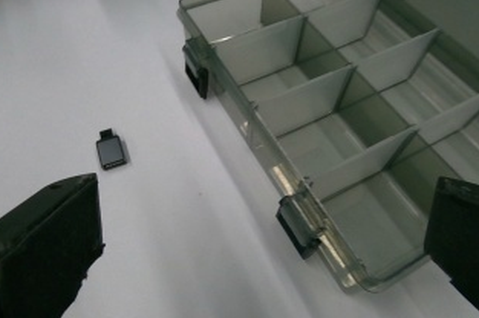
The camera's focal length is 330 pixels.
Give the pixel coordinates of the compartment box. (364,120)
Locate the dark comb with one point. I'd need a view that shows the dark comb, and this one doesn't.
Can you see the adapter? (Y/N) Y
